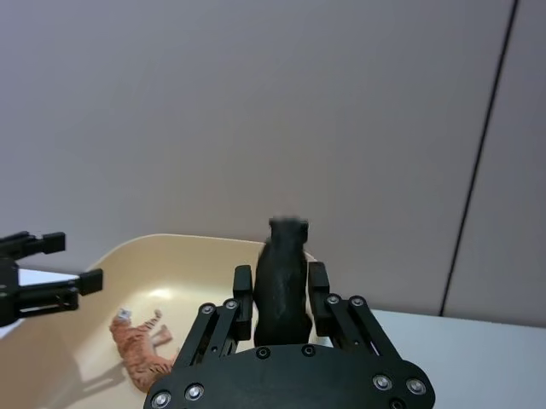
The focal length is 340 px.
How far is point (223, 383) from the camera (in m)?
0.104
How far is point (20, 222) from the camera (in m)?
0.454
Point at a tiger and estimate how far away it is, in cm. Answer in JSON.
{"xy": [145, 365], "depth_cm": 31.2}
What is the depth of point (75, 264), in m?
0.470
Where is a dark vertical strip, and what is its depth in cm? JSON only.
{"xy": [490, 112], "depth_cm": 30.7}
